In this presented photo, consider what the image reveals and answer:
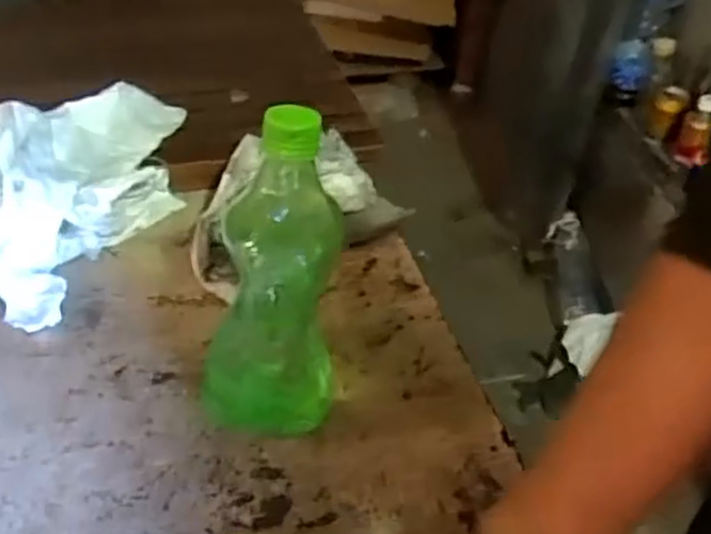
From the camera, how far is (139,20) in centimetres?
78.3

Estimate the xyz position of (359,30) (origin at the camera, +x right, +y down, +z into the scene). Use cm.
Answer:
(0.7, -74.6, 245.1)

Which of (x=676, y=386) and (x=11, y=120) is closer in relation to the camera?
(x=676, y=386)

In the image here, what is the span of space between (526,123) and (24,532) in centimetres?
171.9

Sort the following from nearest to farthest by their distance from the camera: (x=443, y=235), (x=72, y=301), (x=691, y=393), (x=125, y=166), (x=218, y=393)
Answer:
(x=691, y=393) → (x=218, y=393) → (x=72, y=301) → (x=125, y=166) → (x=443, y=235)

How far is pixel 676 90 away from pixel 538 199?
43.5 cm

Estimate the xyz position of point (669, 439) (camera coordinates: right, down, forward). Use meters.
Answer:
(0.132, 0.073, 0.340)

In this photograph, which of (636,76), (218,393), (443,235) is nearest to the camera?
(218,393)

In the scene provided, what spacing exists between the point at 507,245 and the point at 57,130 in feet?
5.01

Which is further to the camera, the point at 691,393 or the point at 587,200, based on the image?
the point at 587,200

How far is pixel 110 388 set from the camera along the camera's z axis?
48.7 cm

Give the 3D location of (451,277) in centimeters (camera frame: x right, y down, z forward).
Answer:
(24.1, 2.6, 201.8)

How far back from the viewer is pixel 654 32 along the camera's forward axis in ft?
5.57

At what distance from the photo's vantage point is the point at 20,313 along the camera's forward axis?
0.52 meters

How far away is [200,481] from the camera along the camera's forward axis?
441 millimetres

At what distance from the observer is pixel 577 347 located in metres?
1.67

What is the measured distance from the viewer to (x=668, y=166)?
1.65m

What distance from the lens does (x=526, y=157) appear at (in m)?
1.96

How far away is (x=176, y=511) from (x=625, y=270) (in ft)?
5.32

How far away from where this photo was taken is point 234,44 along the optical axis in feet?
2.57

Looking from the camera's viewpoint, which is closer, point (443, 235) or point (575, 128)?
point (575, 128)

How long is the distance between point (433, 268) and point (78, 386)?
1615mm

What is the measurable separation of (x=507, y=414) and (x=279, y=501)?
4.053 feet
